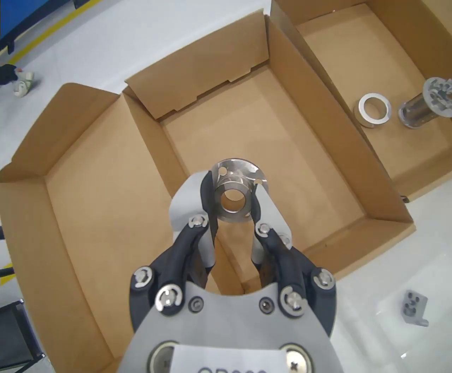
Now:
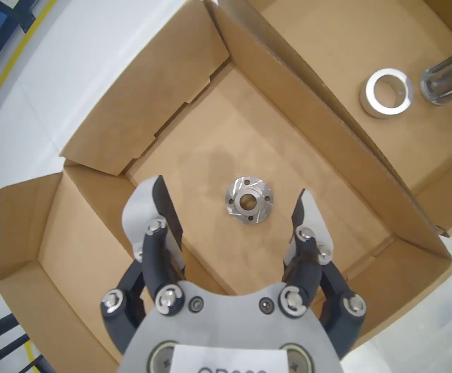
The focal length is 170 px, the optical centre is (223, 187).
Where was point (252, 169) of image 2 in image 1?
[266, 141]
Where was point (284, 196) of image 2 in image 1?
[286, 167]
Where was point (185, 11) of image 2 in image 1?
[251, 16]
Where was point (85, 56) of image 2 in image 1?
[151, 33]
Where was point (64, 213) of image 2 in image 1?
[105, 131]
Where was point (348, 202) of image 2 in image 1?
[335, 182]
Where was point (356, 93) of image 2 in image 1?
[352, 107]
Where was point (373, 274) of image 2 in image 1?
[350, 238]
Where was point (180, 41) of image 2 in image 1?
[241, 35]
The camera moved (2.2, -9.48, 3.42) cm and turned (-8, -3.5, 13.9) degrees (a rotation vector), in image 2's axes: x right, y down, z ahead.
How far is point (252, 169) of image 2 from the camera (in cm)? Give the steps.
Same point in image 1: (266, 141)
Lens distortion: small
Without the rotation = (266, 141) rotated by (8, 3.5, -13.9) degrees = (264, 102)
Shift in y = 102 - 169 = -67 px
Pixels from centre = 102 - 187 = -85 px
Depth = (focal length * move down - pixels from centre * move ahead) / shift = (170 * (-9.48) - (-85) * 3.42) / (-67) = (-1611.6 - (-290.7)) / (-67) = -1320.9 / (-67) = 19.7 cm
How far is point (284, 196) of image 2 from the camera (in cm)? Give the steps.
Same point in image 1: (286, 167)
Lens distortion: small
Without the rotation = (286, 167) rotated by (8, 3.5, -13.9) degrees = (290, 125)
Shift in y = 125 - 196 = -71 px
Pixels from centre = 125 - 187 = -62 px
Depth = (focal length * move down - pixels from centre * move ahead) / shift = (170 * (-9.48) - (-62) * 3.42) / (-71) = (-1611.6 - (-212.04)) / (-71) = -1399.56 / (-71) = 19.7 cm
